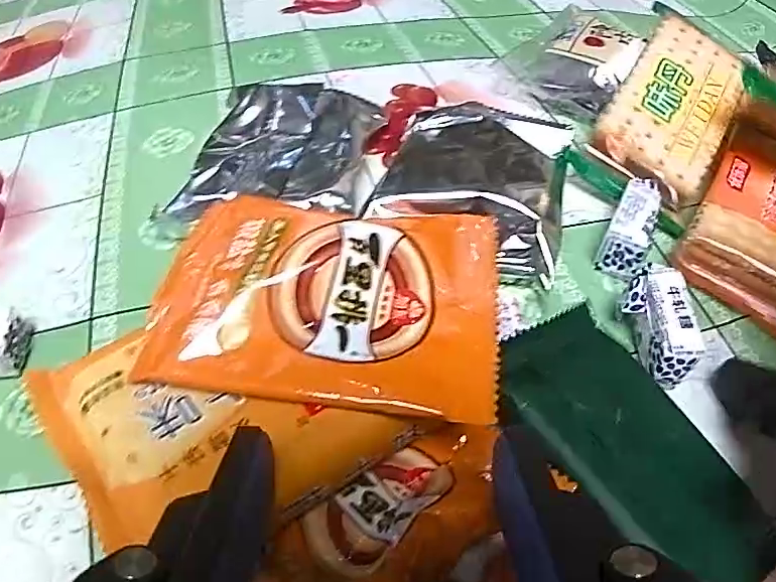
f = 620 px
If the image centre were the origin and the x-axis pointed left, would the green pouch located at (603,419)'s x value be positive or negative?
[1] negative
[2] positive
1
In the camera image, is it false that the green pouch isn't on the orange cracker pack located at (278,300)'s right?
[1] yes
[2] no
1
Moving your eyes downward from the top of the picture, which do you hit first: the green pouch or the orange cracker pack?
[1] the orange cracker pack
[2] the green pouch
1
